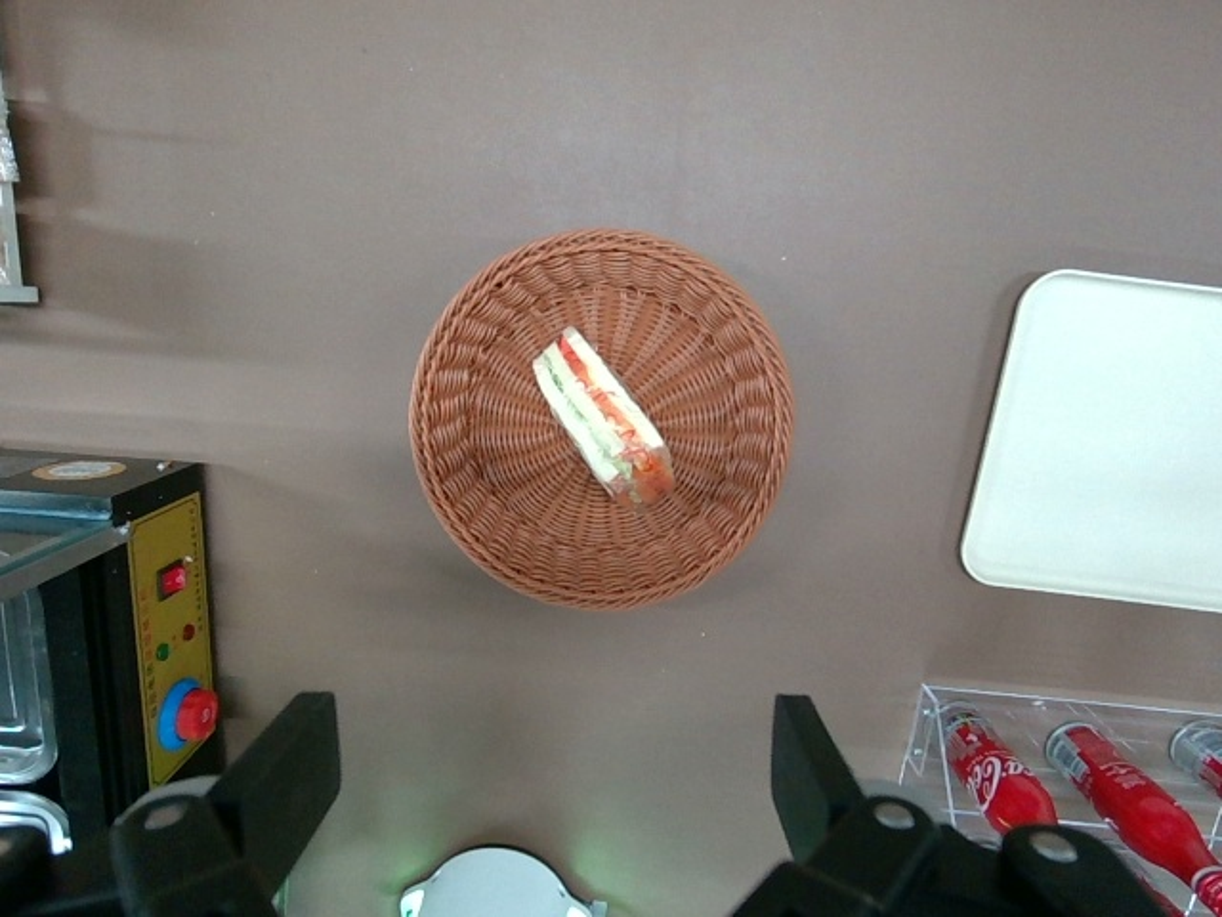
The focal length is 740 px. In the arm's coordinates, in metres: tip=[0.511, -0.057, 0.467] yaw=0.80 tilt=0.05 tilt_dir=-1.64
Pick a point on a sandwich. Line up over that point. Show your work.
Sandwich: at (602, 419)
Going straight down, the gripper lands at: (614, 445)
Gap right in the picture ≈ -0.009 m
Gap up in the picture ≈ 0.015 m
Picture right, in the arm's axes = (cos(yaw), sin(yaw)) = (cos(0.80), sin(0.80)) = (0.697, 0.717)
Picture up, in the arm's axes = (-sin(yaw), cos(yaw)) = (-0.717, 0.697)
Move = gap right × picture right + gap up × picture up = -0.009 × (0.697, 0.717) + 0.015 × (-0.717, 0.697) = (-0.017, 0.004) m
New position = tip + move = (0.511, -0.057) + (-0.017, 0.004) = (0.494, -0.053) m
Length of the move = √((-0.017)² + 0.004²) = 0.017 m
Lined up already (within 0.02 m)? 0.017 < 0.02, so yes
